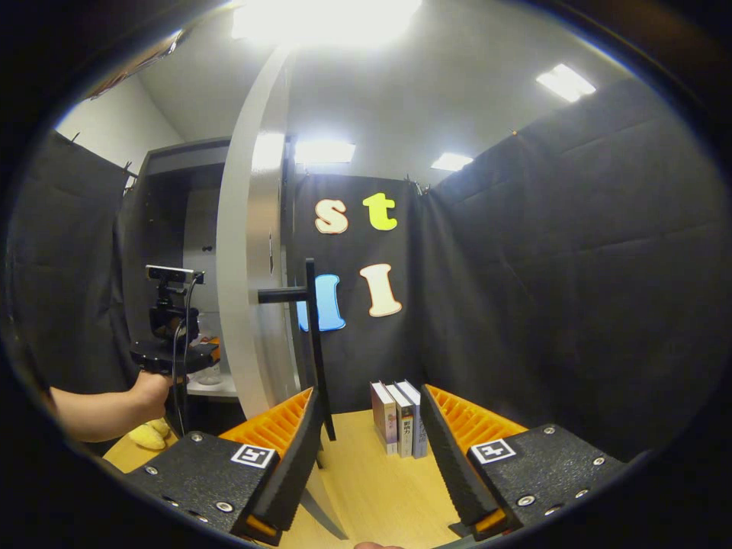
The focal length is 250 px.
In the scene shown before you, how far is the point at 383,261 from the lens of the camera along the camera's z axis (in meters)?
0.940

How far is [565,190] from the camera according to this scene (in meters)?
0.477

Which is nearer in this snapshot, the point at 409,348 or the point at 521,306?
the point at 521,306

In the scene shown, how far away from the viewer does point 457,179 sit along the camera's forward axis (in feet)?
2.806

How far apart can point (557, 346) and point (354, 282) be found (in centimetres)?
72.6

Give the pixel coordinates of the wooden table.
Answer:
[382, 496]

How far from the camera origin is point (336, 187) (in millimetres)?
996

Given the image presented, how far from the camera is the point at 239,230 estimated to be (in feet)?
0.432

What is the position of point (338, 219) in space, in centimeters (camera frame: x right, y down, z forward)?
(-11.2, -25.3, 95.6)

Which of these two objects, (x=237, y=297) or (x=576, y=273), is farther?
(x=576, y=273)

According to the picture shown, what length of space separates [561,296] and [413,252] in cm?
60.2

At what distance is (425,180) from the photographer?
3.667 ft

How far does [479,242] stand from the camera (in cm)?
75.7

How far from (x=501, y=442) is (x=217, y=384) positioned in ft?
1.627

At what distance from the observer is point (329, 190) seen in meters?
0.984

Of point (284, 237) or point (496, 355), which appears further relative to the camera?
point (496, 355)

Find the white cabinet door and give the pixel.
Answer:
[248,290]

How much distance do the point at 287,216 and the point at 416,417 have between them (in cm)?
53.4

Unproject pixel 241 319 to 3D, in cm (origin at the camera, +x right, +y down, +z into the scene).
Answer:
(-7.4, 3.0, 12.9)
